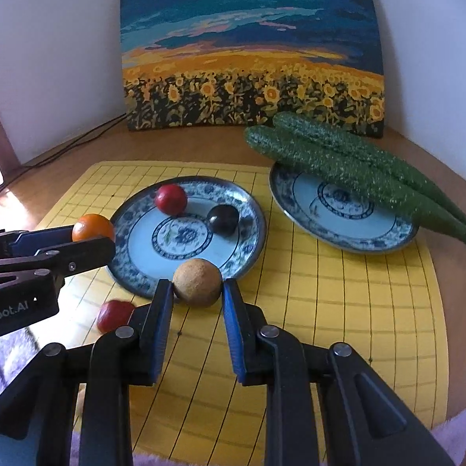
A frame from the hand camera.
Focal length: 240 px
If a sensor reports each object's distance from the lens in meters, which reading would be higher, the round brown fruit at (197,282) or the sunflower painting at (249,50)?
the sunflower painting
If a photographer sorted just the sunflower painting at (249,50) and the round brown fruit at (197,282) into near and far layers, would the round brown fruit at (197,282) go in the background or the foreground?
the foreground
